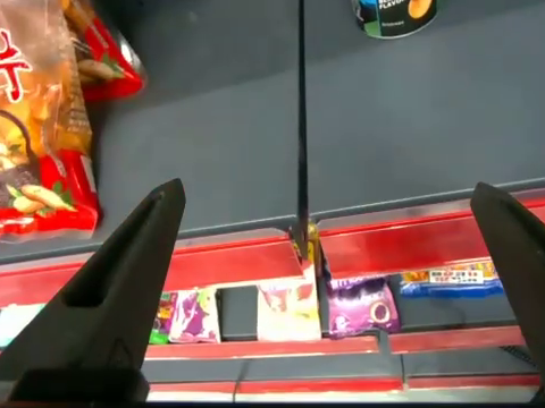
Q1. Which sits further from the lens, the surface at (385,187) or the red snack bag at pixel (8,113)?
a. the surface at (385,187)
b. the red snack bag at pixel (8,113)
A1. b

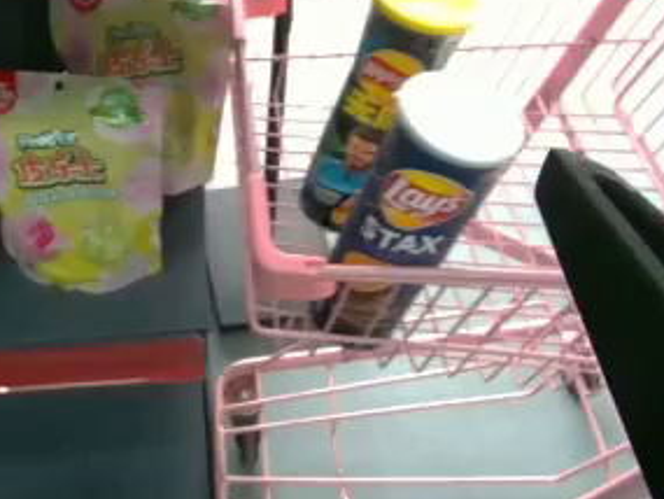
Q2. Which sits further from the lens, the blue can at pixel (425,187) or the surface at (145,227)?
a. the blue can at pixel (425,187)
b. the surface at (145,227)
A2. b

